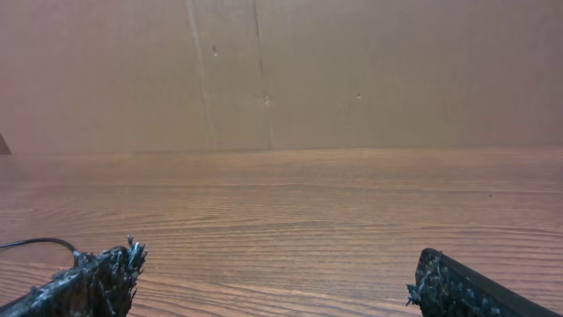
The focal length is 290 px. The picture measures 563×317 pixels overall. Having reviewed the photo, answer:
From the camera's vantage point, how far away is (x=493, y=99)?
52.5 cm

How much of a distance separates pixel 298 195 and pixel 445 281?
395 mm

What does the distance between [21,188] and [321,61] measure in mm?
707

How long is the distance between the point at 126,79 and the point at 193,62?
0.187 metres

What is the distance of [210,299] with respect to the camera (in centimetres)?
30.8

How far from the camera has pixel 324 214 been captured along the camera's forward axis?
420 mm

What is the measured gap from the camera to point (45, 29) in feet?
2.191

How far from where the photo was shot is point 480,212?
0.383m

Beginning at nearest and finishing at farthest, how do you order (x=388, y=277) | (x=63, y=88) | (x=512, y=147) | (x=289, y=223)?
(x=388, y=277) < (x=289, y=223) < (x=512, y=147) < (x=63, y=88)

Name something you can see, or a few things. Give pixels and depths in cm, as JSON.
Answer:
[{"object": "brown wall", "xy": [281, 71], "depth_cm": 59.0}]

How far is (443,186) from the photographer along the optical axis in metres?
0.452

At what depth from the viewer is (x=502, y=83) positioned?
1.677ft

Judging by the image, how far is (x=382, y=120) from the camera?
584 millimetres

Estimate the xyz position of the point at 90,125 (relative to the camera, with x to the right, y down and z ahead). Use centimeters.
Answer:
(-50.2, -8.4, 75.2)

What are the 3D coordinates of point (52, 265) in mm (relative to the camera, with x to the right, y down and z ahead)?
(-309, 148, 385)

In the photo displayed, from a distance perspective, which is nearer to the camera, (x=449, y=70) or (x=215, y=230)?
(x=215, y=230)

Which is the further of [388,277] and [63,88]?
[63,88]

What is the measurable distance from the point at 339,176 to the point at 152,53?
0.488 meters
